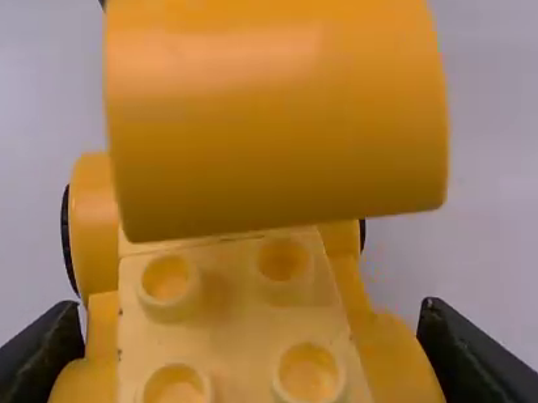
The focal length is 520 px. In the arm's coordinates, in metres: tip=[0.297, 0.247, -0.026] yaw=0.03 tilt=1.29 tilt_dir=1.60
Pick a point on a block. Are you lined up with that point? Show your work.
Block: at (238, 357)
Spot straight below the gripper: (254, 330)
Gap right in the image ≈ -0.002 m
Gap up in the image ≈ -0.017 m
Image right, in the arm's axes = (cos(yaw), sin(yaw)) = (cos(0.03), sin(0.03)) = (1.000, 0.030)
Image up, in the arm's axes = (-sin(yaw), cos(yaw)) = (-0.030, 1.000)
Move = gap right × image right + gap up × image up = -0.002 × (1.000, 0.030) + (-0.017) × (-0.030, 1.000) = (-0.001, -0.017) m
New position = tip + move = (0.297, 0.247) + (-0.001, -0.017) = (0.296, 0.230) m
Distance to move = √((-0.001)² + (-0.017)²) = 0.017 m
Lined up (within 0.02 m)? 0.017 < 0.02, so yes
